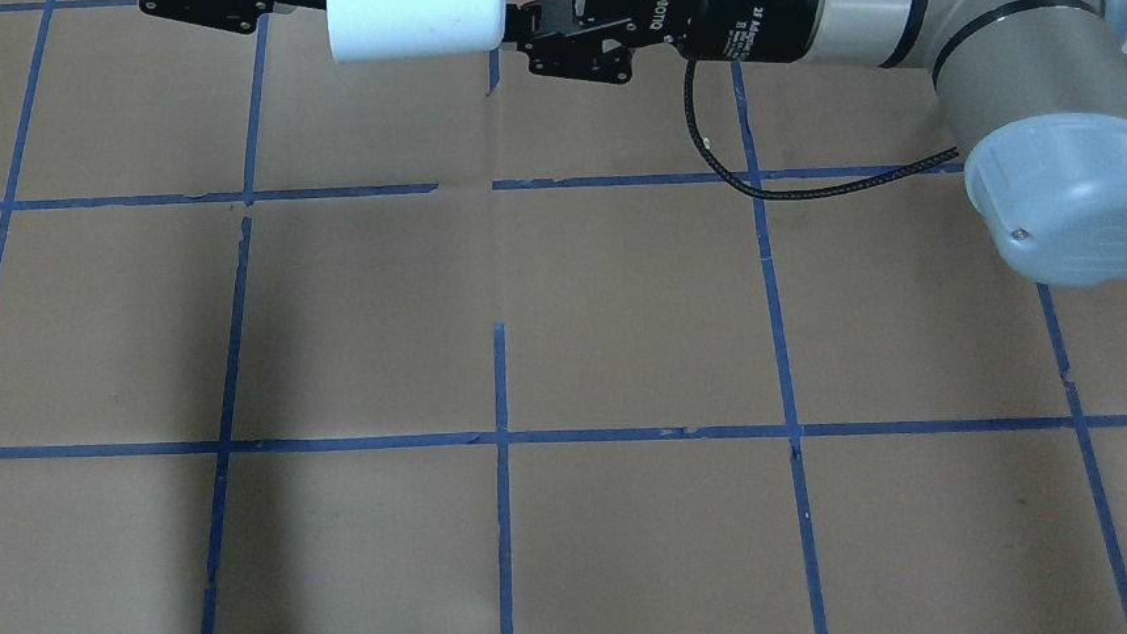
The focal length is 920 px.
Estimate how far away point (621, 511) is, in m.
0.758
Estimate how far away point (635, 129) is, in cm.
90.1
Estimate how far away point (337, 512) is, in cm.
76.9
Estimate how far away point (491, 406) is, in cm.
79.7
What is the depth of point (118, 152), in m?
0.923
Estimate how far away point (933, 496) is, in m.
0.746
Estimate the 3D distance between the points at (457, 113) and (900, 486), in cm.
51.5
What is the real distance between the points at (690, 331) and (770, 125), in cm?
22.8
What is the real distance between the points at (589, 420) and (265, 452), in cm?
28.1
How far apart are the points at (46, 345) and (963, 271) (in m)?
0.837
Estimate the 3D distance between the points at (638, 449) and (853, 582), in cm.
19.2
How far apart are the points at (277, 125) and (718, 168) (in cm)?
43.4
